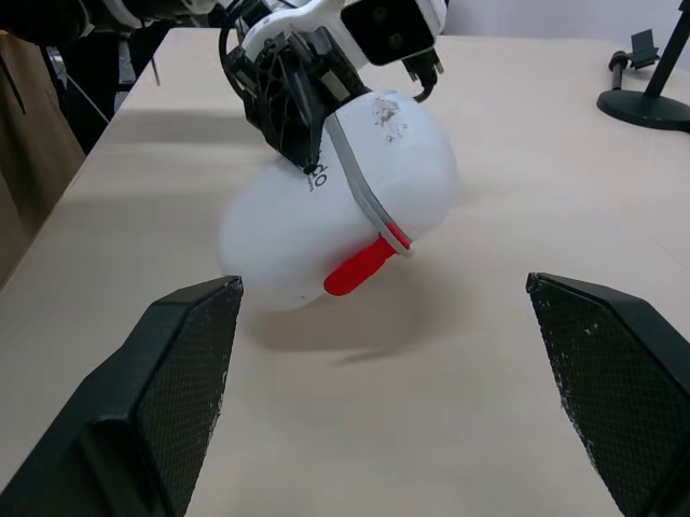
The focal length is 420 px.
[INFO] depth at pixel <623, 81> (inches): 20.9
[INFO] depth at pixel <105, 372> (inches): 2.4
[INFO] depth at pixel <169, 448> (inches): 2.5
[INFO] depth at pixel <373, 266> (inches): 6.5
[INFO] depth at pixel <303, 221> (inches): 6.5
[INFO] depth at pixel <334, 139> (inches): 6.7
